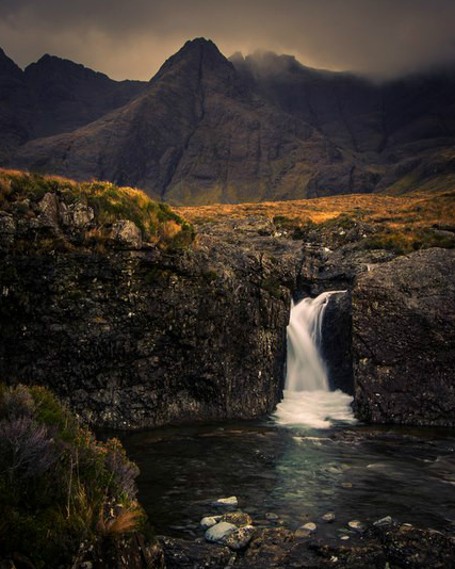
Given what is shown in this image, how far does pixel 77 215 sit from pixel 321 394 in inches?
618

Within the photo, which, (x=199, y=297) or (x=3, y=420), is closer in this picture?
(x=3, y=420)

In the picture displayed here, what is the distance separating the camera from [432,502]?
1078cm

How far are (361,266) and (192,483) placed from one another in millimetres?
26330

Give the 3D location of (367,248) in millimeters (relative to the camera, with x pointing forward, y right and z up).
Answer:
(40057, 12994, 3312)

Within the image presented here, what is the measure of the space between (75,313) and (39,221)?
12.3 ft

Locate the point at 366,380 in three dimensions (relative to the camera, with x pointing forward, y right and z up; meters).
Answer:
(19.37, 6.27, -4.37)

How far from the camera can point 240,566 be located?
7409mm

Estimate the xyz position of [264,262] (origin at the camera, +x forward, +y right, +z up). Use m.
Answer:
(22.31, 1.94, 1.13)

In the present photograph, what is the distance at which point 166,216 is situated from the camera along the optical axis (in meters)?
20.5

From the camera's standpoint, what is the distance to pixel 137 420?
54.8 ft

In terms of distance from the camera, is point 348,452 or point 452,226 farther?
point 452,226

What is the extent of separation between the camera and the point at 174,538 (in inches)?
333

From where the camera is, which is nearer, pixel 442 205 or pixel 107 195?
pixel 107 195

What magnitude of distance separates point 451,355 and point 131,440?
1413 centimetres

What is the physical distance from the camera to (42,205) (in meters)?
16.6

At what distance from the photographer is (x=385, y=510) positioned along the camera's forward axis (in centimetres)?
1013

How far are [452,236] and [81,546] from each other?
42.4 m

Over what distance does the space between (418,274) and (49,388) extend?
58.5 ft

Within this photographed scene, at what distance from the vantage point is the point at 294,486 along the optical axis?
1186cm

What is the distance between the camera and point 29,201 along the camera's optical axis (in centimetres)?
1649

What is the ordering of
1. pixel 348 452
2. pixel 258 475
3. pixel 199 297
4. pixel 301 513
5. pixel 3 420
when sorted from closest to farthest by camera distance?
pixel 3 420 → pixel 301 513 → pixel 258 475 → pixel 348 452 → pixel 199 297

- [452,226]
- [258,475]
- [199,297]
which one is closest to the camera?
[258,475]
